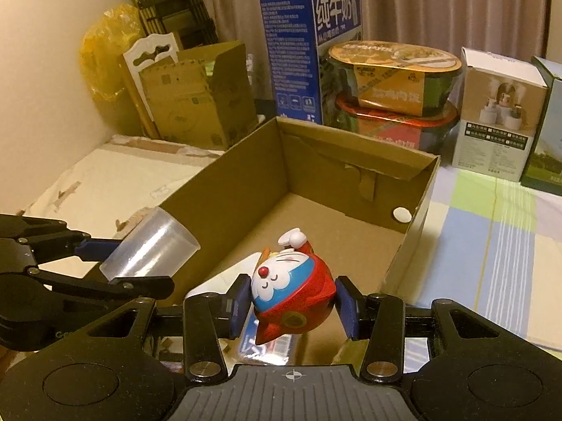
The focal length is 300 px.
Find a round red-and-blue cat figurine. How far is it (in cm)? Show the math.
Pixel: (290, 293)
Edges: (251, 289), (334, 283)
Size in pixels = sqrt((334 - 251)**2 + (289 - 283)**2) = 83 px
Physical size ~ 3.6 cm
Depth = focal length * physical size / size in pixels = 300 * 3.6 / 83 = 13.0 cm
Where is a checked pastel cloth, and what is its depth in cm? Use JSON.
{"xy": [516, 221], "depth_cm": 35.7}
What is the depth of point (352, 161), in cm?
34.3
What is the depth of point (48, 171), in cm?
113.8
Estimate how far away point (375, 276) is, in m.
0.34
